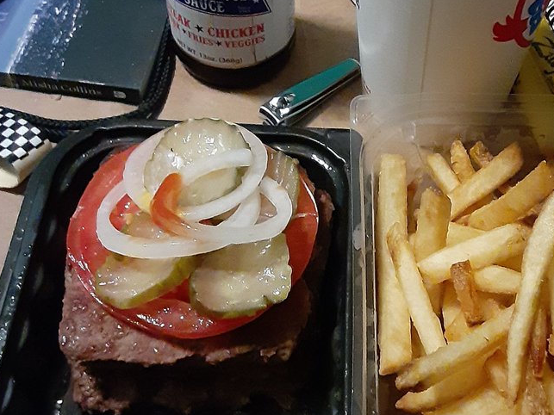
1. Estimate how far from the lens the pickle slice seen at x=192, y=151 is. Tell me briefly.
Depth: 36.4 centimetres.
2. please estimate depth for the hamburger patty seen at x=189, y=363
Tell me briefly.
34.6 centimetres from the camera.
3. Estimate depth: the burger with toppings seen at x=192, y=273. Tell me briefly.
34.8 centimetres from the camera.
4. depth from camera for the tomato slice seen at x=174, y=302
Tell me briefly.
Roughly 35.0 centimetres.
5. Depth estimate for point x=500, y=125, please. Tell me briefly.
Approximately 40.0 centimetres.
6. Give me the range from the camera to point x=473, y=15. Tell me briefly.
Around 36.5 centimetres.
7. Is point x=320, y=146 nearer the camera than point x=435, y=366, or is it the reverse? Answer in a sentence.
Point x=435, y=366 is the nearer one.
